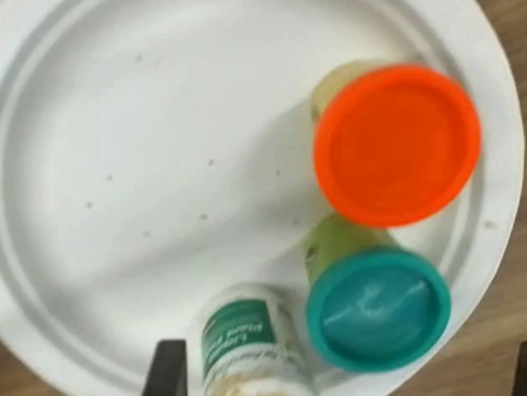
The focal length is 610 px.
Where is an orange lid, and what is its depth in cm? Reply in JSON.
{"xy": [396, 146], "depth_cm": 18.9}
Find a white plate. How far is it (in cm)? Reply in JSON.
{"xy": [128, 195], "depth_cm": 24.7}
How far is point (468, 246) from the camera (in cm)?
24.8
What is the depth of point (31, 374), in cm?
28.9
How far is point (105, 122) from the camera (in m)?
0.231
